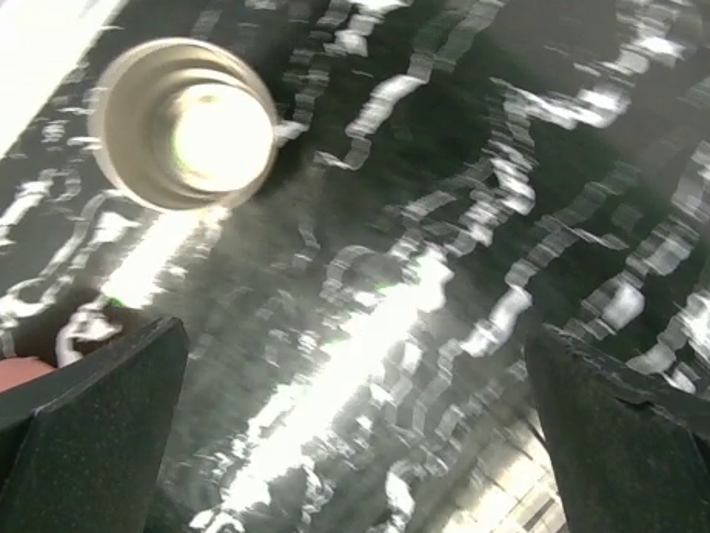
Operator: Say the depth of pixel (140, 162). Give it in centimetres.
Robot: 30.2 cm
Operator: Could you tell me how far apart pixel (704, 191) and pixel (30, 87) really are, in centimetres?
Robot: 41.1 cm
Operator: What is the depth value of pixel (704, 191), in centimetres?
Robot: 37.4 cm
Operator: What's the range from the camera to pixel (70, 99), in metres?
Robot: 0.341 m
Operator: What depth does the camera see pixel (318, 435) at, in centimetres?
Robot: 38.0 cm
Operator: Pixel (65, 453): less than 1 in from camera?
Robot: No
